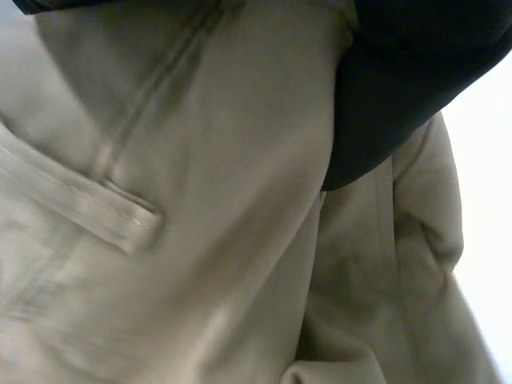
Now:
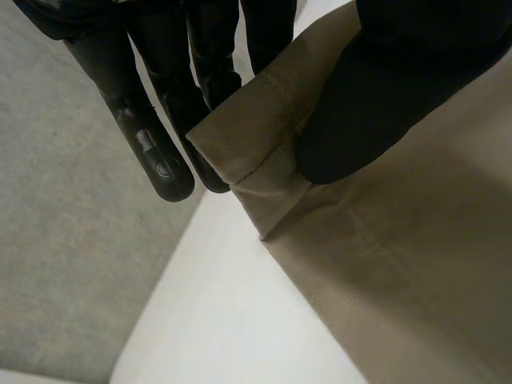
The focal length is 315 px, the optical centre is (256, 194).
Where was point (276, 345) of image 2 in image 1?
out of view
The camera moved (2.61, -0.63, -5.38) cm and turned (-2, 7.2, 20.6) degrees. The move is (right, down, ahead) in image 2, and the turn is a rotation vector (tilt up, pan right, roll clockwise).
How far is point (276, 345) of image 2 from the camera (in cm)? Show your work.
In image 1: out of view, so can't triangulate
Depth ≈ 30.3 cm
